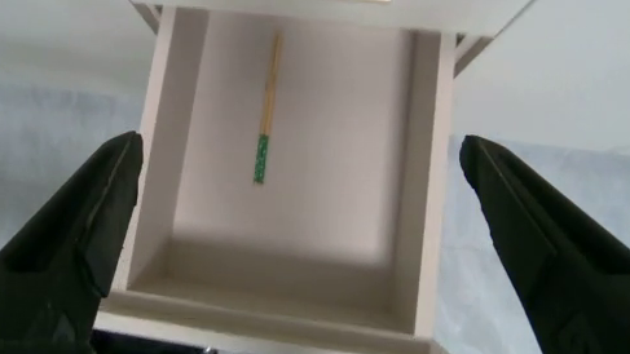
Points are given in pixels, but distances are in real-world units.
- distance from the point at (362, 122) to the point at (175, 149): 27 centimeters.
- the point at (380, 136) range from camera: 61 centimeters.
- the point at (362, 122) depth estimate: 61 centimeters.
